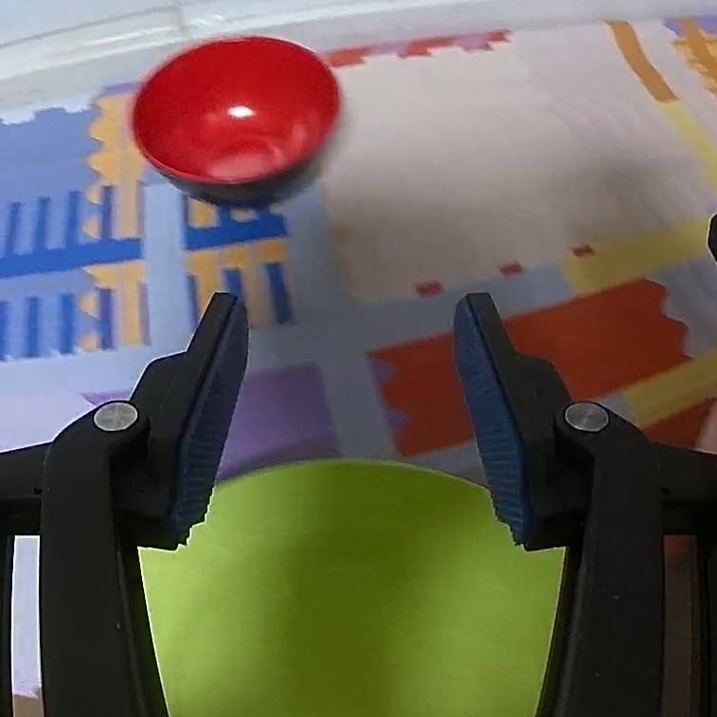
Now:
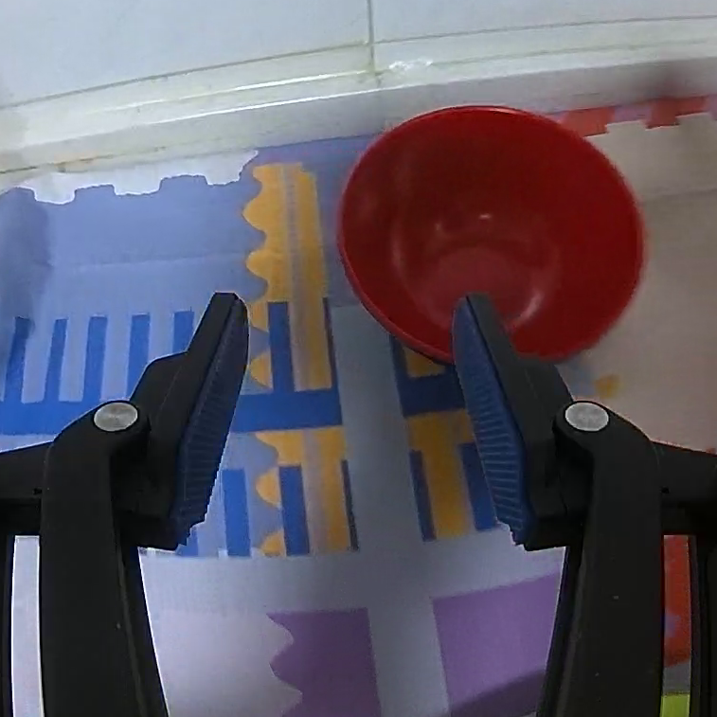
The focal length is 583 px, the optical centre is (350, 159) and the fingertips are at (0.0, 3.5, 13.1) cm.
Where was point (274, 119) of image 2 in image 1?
[113, 64]
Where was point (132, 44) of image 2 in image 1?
[17, 15]
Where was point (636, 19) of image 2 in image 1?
out of view
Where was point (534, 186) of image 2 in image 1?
[281, 91]
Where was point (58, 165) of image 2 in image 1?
out of view
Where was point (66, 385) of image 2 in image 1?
out of view
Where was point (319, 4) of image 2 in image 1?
out of view
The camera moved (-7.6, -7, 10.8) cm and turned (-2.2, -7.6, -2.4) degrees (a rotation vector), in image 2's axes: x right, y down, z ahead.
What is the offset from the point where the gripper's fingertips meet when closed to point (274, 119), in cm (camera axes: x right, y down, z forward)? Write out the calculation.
Match in image 1: (113, 64)
Lens distortion: too large to triangulate
Depth by eye ≈ 30.3 cm
Right of the camera = (x - centre x) · depth / focal length = (274 - 350) · 30.3 / 583 = -3.9 cm
Down from the camera = (y - centre y) · depth / focal length = (119 - 159) · 30.3 / 583 = -2.1 cm
From the fingertips = (right, down, depth) - fingertips = (-3.9, -2.1, 30.3) - (0.0, 3.5, 13.1) = (-3.9, -5.6, 17.2) cm
Between the fingers? no
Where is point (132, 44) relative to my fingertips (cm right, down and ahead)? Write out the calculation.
Match in image 1: (17, 15)
Lens distortion: too large to triangulate
Depth by eye ≈ 27.1 cm
Right of the camera ≈ -10.8 cm
Down from the camera ≈ -5.7 cm
From the fingertips = (right, down, depth) - fingertips = (-10.8, -5.7, 27.1) - (0.0, 3.5, 13.1) = (-10.8, -9.2, 14.0) cm
Between the fingers? no
